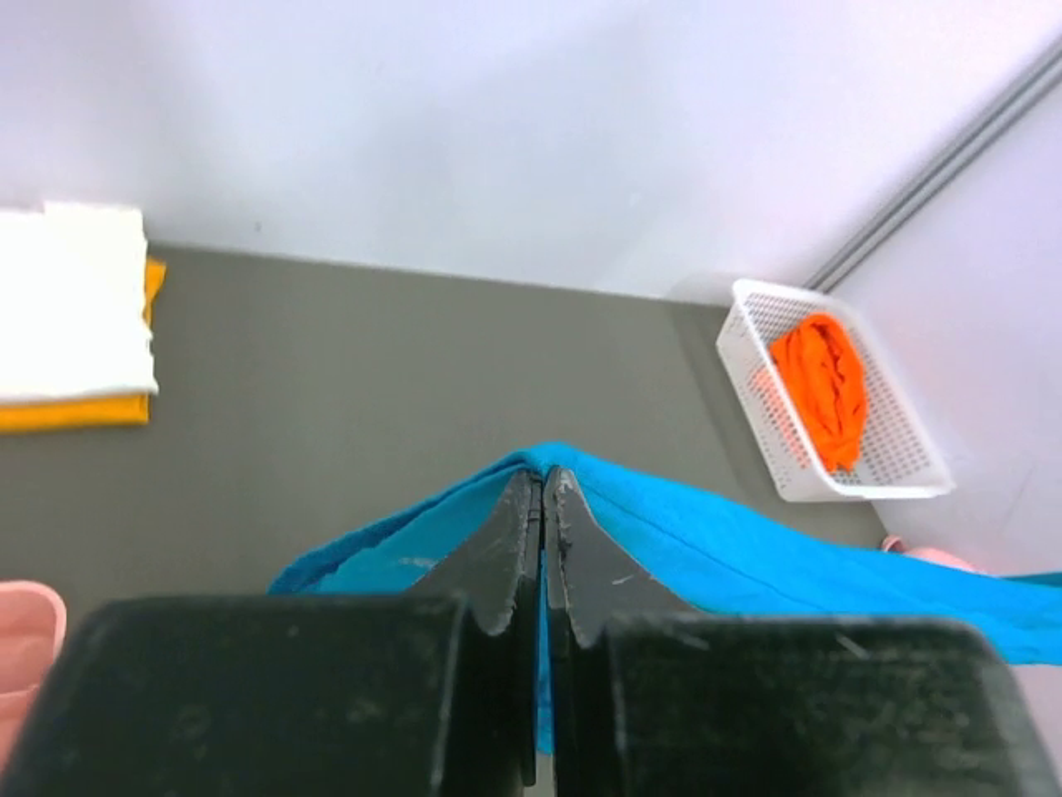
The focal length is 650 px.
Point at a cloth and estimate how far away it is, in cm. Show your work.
Location: (817, 361)
Opposite edges: (800, 326), (859, 449)
Span in the image = √((859 - 800)² + (449 - 326)²) = 136 px
Physical span ≈ 20.4 cm
Distance from the camera = focal length × physical span / span in the image = 650 × 20.4 / 136 = 97.5 cm
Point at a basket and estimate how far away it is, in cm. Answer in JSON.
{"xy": [901, 464], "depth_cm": 93.6}
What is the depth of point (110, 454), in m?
0.550
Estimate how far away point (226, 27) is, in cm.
52.9
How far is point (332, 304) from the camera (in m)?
0.740
